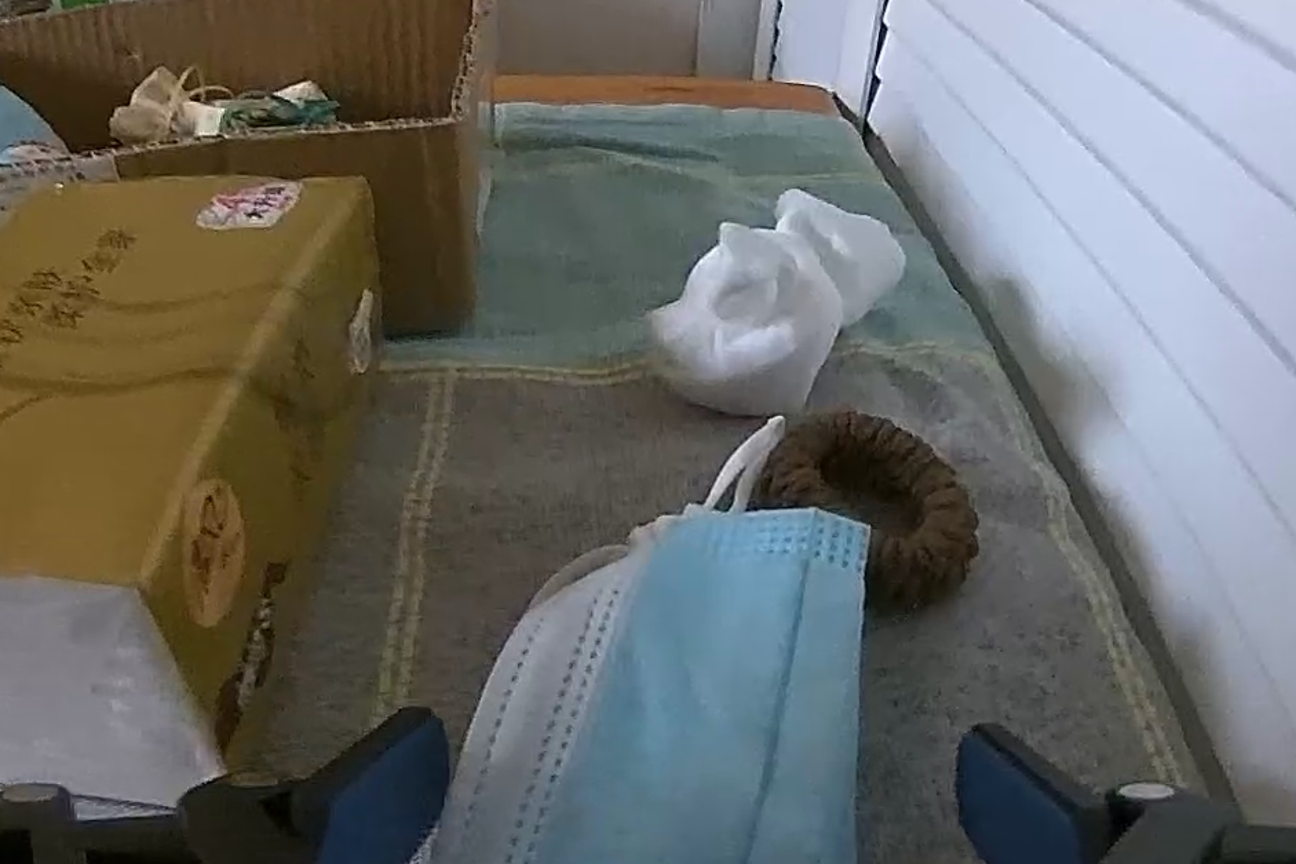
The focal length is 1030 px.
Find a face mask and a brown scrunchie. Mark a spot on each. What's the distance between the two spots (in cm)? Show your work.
Face mask: at (650, 809), depth ≈ 13.5 cm
Brown scrunchie: at (842, 460), depth ≈ 21.6 cm
Gap across the image ≈ 6.1 cm
Depth gap = 21.6 − 13.5 = 8.1 cm
Distance = √(gap across the image² + depth gap²) = √(6.1² + 8.1²) = 10.1 cm
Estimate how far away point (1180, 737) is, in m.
0.192
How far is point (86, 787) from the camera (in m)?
0.152
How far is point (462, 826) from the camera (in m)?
0.134
